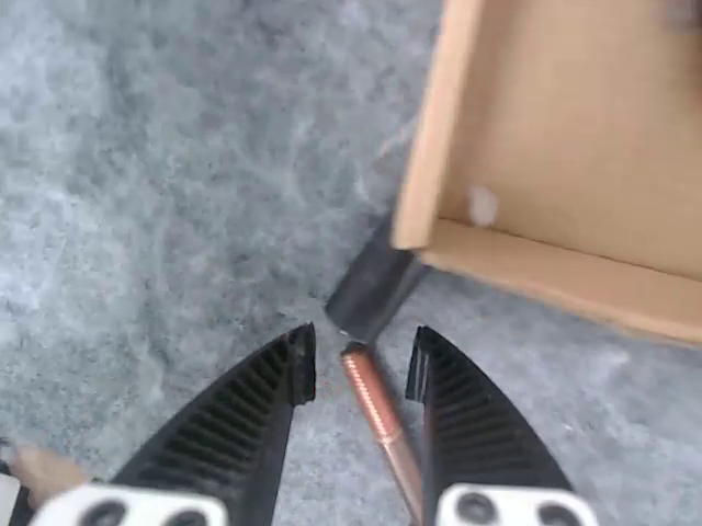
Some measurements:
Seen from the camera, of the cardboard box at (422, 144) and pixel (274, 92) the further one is pixel (274, 92).
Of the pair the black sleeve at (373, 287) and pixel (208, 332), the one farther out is pixel (208, 332).
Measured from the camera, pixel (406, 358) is 16.1 cm away.
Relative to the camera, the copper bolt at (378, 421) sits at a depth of 15.8 cm.
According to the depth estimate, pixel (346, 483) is 17.6 cm from the camera.
